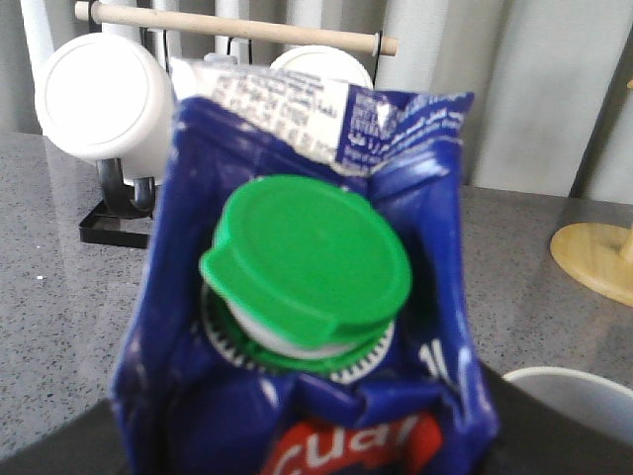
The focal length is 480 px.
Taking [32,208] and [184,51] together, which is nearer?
[32,208]

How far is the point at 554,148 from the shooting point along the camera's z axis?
1.723 feet

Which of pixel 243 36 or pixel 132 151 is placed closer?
pixel 132 151

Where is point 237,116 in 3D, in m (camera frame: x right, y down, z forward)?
(-0.014, -0.017, 0.083)

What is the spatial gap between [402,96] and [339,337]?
0.046 meters

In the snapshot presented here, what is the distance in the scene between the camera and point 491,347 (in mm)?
332

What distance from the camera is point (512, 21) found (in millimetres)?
493

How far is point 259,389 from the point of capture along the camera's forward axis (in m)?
0.066

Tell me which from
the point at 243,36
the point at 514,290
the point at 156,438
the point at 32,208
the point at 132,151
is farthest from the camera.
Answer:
the point at 32,208

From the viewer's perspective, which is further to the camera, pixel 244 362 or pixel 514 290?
pixel 514 290

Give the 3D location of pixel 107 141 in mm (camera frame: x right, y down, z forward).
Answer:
(-131, -46, 304)

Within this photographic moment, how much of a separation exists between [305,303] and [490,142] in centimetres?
52.4

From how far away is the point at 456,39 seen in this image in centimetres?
51.1

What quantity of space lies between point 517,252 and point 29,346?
388 millimetres

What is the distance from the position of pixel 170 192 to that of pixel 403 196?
0.038 metres

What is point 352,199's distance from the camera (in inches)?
3.18

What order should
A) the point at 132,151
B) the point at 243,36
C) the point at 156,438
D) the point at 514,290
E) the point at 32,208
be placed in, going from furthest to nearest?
1. the point at 32,208
2. the point at 514,290
3. the point at 243,36
4. the point at 132,151
5. the point at 156,438

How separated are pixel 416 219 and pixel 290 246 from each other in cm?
2.3

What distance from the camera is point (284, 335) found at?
0.211 feet

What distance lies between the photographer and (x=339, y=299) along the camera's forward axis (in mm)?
68

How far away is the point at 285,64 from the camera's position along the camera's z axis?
0.321m

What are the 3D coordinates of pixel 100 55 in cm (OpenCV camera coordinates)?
(-13.8, -10.2, 31.1)

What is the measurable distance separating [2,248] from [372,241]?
0.402 m
